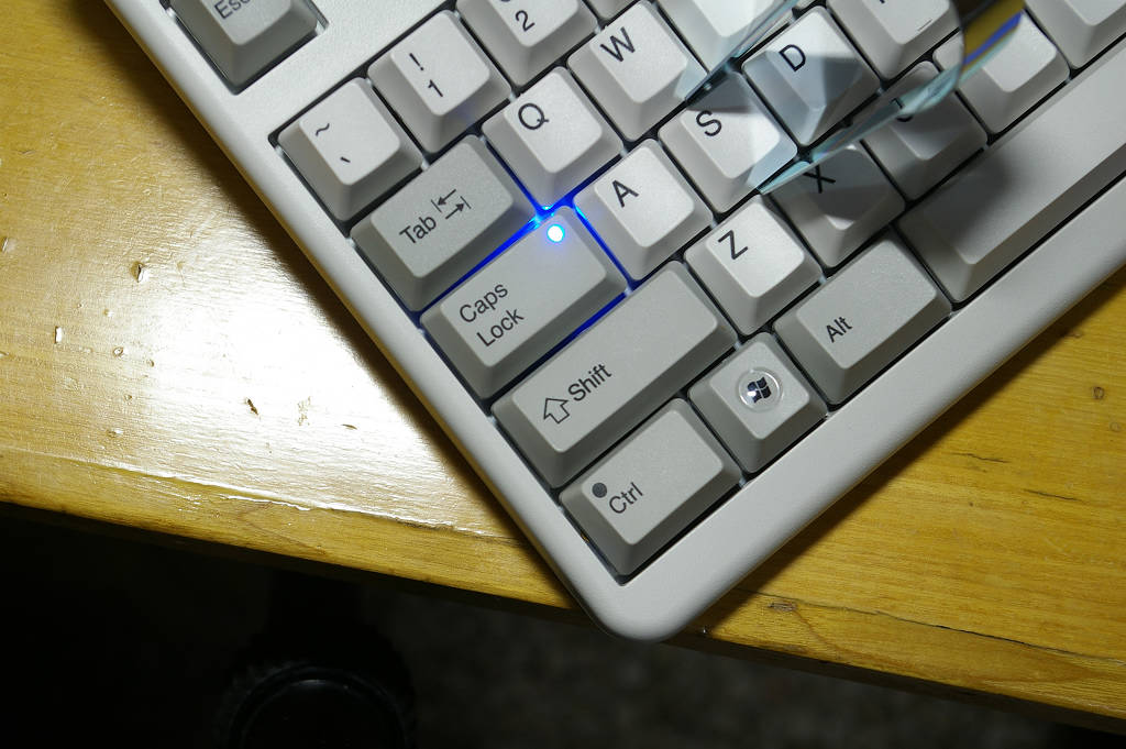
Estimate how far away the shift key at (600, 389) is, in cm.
43.1
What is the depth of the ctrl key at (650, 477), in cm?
43.1
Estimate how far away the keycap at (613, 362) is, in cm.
43.1
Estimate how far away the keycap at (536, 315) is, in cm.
43.0
